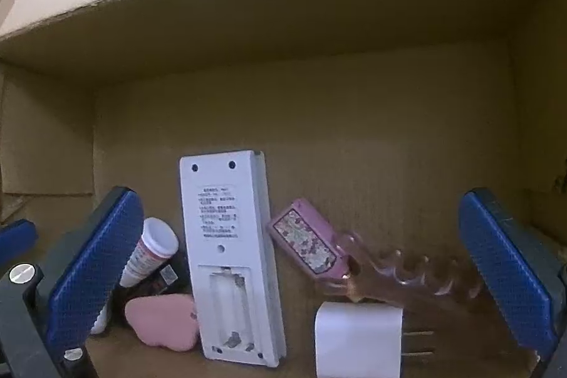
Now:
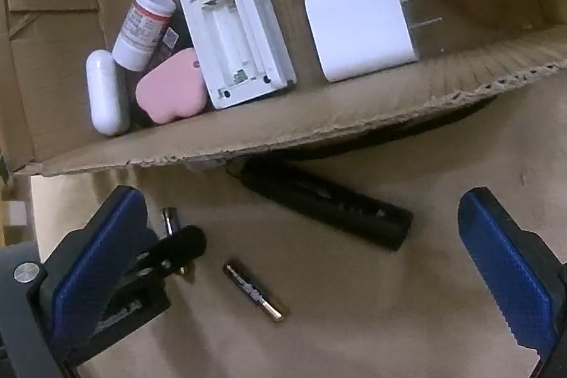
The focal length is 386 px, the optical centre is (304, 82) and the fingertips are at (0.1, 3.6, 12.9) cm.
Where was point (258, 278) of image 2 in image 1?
out of view
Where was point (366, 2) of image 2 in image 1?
[371, 334]
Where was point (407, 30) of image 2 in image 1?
[400, 357]
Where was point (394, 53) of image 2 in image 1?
[380, 374]
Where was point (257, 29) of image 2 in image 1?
[262, 318]
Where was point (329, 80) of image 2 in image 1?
[317, 377]
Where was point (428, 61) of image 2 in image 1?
out of view
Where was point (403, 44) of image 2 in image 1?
[391, 371]
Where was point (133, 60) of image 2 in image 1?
[126, 280]
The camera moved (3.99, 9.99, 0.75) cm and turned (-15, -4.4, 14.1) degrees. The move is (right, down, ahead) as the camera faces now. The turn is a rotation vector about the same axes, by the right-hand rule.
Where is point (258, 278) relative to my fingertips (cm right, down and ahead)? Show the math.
In image 1: out of view, so can't triangulate
Depth by eye ~ 18.5 cm
Right of the camera ~ -2.4 cm
Down from the camera ~ 10.4 cm
From the fingertips = (right, down, depth) - fingertips = (-2.4, 10.4, 18.5) - (0.1, 3.6, 12.9) = (-2.5, 6.8, 5.6) cm
Would closing now pinch that exact spot? no
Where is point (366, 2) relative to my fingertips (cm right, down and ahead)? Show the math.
In image 1: (371, 334)
Lens distortion: too large to triangulate
Depth by eye ~ 16.0 cm
Right of the camera = (x - centre x) * depth / focal length = (366 - 304) * 16.0 / 386 = 2.6 cm
Down from the camera = (y - centre y) * depth / focal length = (2 - 82) * 16.0 / 386 = -3.3 cm
From the fingertips = (right, down, depth) - fingertips = (2.6, -3.3, 16.0) - (0.1, 3.6, 12.9) = (2.5, -6.9, 3.1) cm
Would closing now pinch that exact spot? no
